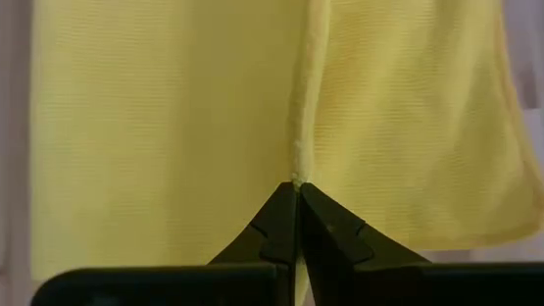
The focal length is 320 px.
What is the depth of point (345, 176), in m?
0.15
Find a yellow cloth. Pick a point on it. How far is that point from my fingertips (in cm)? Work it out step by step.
Where the fingertips would meet: pixel (304, 197), depth ≈ 10.9 cm
Yellow cloth: pixel (211, 66), depth ≈ 15.6 cm
Ahead = object depth - fingertip depth = 15.6 - 10.9 = 4.7 cm
Right of the fingertips ≈ -4.0 cm
Down from the fingertips ≈ -5.6 cm
Distance = sqrt(ahead^2 + right^2 + down^2) = sqrt(4.7^2 + (-4.0)^2 + (-5.6)^2) = 8.3 cm
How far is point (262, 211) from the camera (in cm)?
8.2
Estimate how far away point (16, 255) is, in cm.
15.1
